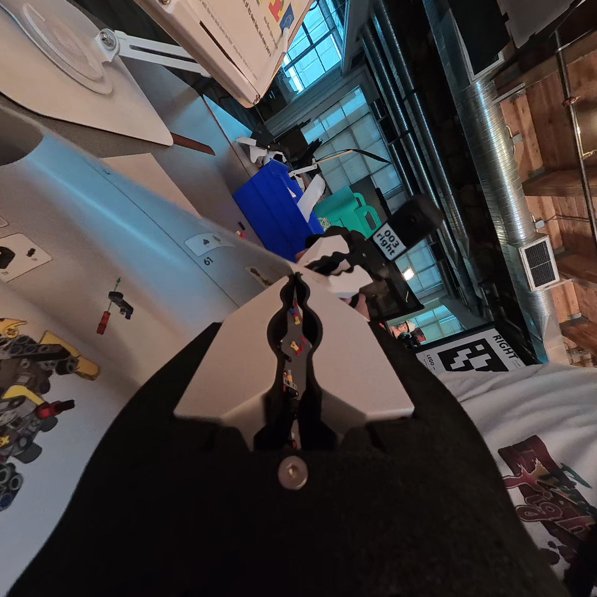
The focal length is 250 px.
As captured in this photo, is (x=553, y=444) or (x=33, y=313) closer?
(x=33, y=313)

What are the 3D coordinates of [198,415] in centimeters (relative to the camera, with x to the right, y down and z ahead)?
(-2.6, 3.0, 6.4)

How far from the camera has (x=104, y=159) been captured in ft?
0.77

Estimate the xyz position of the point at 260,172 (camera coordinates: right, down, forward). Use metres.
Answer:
(-0.069, -0.229, 0.455)

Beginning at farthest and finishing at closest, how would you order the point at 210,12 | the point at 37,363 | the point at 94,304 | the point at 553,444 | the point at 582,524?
the point at 553,444 > the point at 582,524 > the point at 210,12 > the point at 94,304 > the point at 37,363

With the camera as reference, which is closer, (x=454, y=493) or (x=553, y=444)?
(x=454, y=493)

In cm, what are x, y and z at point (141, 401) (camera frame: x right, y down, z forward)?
(-4.2, 2.8, 6.7)

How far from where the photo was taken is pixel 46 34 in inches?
8.94

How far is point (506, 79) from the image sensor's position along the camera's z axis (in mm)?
3071

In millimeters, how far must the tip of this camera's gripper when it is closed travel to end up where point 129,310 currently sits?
131

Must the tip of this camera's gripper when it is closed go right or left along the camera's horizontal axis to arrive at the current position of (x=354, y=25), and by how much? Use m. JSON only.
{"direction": "right", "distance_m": 1.045}

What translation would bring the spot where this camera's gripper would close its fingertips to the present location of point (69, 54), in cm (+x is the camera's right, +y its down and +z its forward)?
(-22.2, -22.2, 8.9)

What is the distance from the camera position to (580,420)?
0.31m

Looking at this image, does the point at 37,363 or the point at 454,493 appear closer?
the point at 454,493

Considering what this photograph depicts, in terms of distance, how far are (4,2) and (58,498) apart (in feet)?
1.21

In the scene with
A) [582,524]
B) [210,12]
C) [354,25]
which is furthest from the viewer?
[354,25]

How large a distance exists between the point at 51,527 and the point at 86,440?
3.5 cm

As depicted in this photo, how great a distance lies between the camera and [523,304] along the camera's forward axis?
12.675 ft

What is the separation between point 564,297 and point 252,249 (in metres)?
5.85

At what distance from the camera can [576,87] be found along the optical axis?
2.57 metres

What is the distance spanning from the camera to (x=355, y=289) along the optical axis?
245 millimetres

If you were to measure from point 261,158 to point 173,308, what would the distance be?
2.507 feet

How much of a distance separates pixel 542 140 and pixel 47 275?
196.33 inches

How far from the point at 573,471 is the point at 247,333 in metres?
0.41

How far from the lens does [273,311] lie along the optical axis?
10.1 cm

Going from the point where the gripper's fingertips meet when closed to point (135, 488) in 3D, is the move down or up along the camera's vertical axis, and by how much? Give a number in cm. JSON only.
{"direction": "down", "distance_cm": 5.3}

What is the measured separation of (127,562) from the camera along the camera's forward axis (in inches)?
1.54
